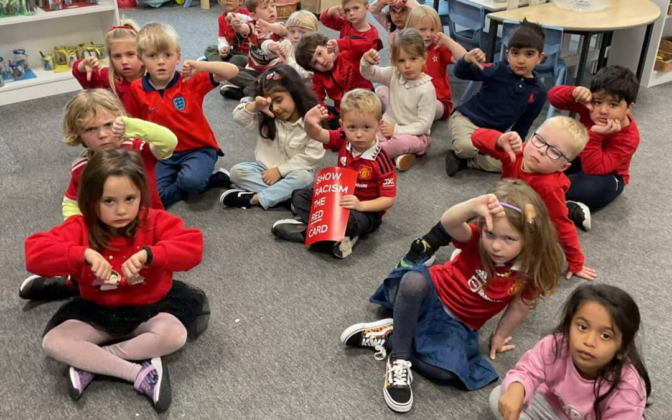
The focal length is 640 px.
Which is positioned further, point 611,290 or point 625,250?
point 625,250

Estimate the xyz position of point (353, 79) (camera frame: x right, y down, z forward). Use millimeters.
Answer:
(99, -729, 3547)

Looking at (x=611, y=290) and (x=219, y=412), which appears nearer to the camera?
(x=611, y=290)

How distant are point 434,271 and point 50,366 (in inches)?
49.0

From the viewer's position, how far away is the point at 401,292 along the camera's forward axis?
1.91m

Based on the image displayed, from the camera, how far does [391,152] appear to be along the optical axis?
3193 millimetres

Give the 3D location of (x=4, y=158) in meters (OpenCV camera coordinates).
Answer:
(-1.71, -0.26, 3.27)

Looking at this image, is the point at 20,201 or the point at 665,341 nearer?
the point at 665,341

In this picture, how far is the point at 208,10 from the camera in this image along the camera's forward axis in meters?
5.89

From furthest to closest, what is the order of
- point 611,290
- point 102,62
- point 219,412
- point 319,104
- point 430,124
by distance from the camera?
point 102,62
point 430,124
point 319,104
point 219,412
point 611,290

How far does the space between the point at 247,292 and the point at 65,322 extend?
25.3 inches

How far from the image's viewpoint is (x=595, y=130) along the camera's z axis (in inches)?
104

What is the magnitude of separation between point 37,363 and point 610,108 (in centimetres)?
238

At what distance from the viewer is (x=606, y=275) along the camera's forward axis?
245 cm

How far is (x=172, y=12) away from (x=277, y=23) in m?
2.37

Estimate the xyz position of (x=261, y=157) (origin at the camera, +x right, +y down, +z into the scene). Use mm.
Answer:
(-345, -242, 2949)

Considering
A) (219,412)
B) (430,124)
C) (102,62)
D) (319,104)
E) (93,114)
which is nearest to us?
(219,412)

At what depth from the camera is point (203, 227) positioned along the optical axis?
2.73 meters

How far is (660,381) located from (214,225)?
1776mm

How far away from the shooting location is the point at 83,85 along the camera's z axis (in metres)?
3.12

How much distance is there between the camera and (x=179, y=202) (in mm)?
2912

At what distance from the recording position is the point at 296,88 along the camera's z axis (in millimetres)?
2754

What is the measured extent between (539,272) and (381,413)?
2.01 feet
